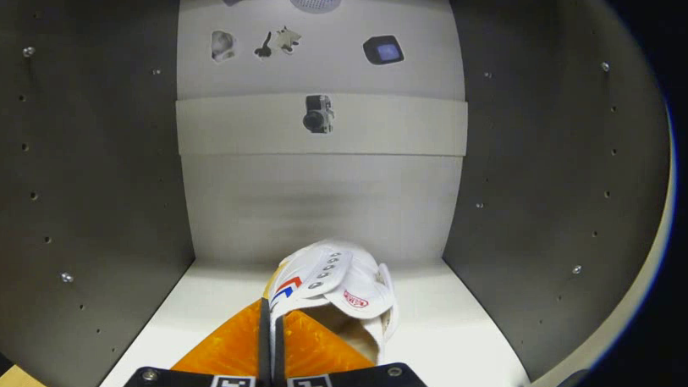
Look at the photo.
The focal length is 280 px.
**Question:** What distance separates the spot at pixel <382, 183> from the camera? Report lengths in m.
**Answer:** 0.323 metres.

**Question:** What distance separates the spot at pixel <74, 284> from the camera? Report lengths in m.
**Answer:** 0.108 metres.

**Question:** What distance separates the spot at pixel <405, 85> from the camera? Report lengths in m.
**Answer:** 0.296 metres.

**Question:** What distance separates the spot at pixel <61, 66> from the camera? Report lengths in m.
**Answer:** 0.084 metres.

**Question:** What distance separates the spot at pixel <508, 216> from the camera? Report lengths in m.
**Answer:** 0.242 metres.

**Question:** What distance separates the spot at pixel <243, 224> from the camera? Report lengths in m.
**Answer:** 0.314 metres.

